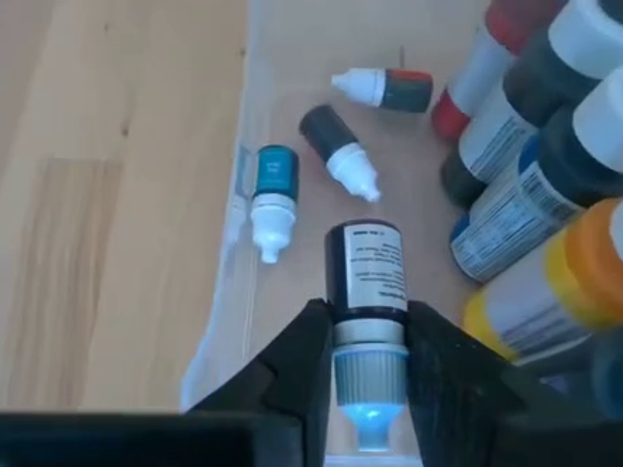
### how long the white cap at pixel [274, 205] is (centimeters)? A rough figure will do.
3 cm

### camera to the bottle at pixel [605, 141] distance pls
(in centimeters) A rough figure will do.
12 cm

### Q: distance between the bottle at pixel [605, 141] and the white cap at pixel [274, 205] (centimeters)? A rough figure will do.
11 cm

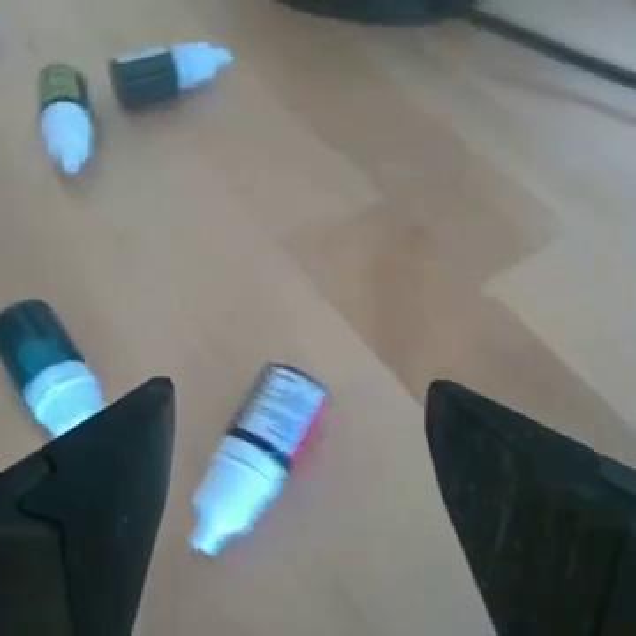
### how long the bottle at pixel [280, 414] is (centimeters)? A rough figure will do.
5 cm

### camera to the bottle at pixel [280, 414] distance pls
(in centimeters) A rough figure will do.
14 cm

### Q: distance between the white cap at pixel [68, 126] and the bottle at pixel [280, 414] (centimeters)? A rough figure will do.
13 cm

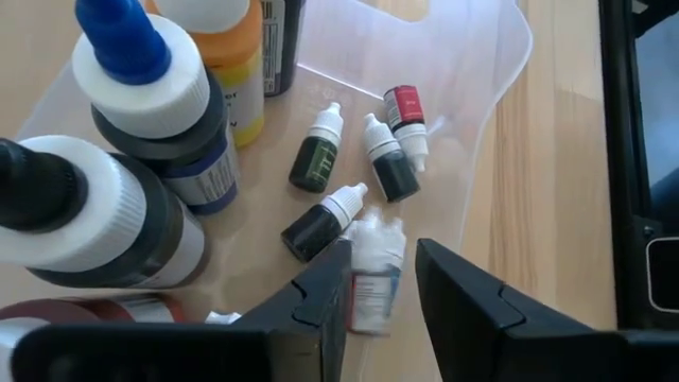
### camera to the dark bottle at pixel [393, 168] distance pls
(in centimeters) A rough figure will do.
18 cm

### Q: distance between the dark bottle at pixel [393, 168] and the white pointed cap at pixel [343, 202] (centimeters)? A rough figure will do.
3 cm

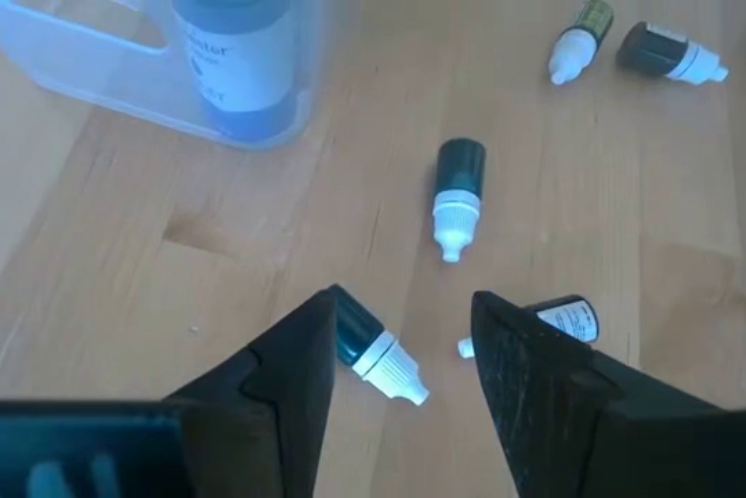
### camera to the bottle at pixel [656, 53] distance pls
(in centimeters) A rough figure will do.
21 cm

